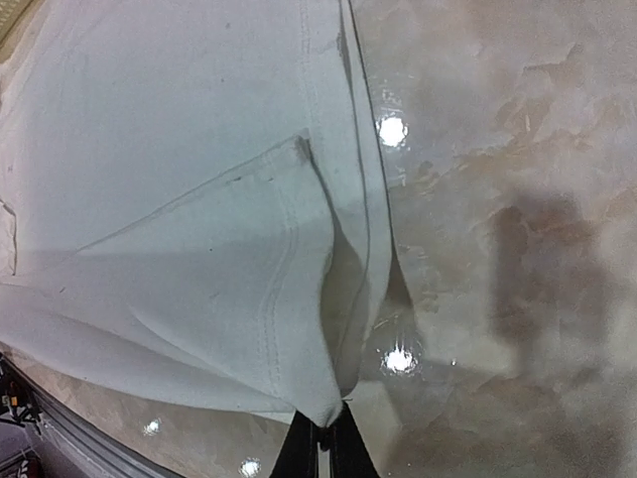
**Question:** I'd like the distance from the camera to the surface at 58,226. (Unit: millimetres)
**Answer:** approximately 240 mm

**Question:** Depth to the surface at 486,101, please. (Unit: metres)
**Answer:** approximately 0.110 m

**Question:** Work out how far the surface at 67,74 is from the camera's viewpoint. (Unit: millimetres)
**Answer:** approximately 216 mm

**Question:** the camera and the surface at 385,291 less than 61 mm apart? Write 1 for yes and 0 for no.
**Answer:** 0

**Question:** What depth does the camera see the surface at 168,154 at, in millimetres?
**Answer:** approximately 173 mm

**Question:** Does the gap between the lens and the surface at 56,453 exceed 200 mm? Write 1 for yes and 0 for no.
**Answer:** 1

